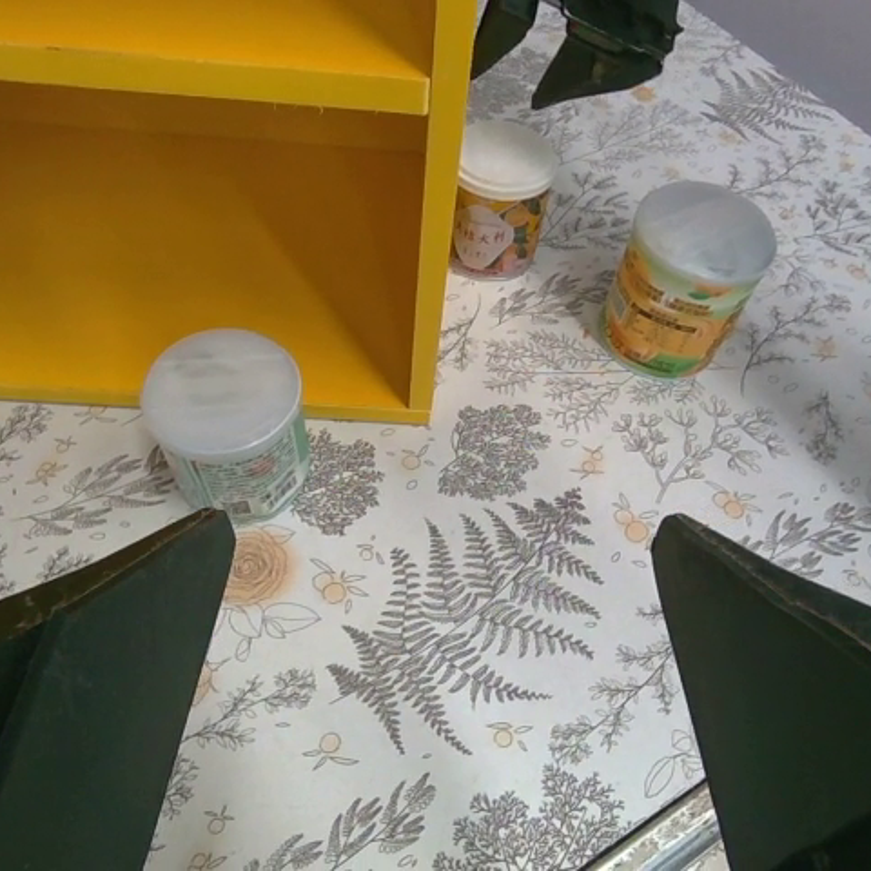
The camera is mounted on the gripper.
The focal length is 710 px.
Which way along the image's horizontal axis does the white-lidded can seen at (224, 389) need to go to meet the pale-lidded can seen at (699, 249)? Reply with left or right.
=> right
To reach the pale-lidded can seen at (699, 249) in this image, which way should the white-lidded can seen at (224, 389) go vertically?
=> up
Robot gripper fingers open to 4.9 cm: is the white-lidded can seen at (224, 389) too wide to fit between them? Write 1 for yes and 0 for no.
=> 1
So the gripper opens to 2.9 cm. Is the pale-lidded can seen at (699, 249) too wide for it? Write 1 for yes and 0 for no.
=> 1
